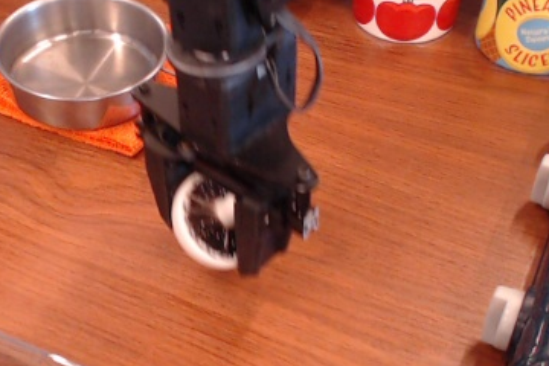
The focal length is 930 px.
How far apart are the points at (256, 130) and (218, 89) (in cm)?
3.7
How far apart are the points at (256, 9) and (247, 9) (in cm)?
0.8
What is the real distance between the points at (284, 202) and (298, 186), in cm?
1.7
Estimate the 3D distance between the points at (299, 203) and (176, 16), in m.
0.093
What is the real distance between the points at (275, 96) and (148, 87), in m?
0.060
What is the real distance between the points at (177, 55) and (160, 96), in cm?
5.5
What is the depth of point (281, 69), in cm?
38.4
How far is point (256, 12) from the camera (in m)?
0.341
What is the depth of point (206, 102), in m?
0.372
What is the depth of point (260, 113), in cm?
38.8
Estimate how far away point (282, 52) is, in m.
0.378
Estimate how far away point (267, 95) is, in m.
0.385
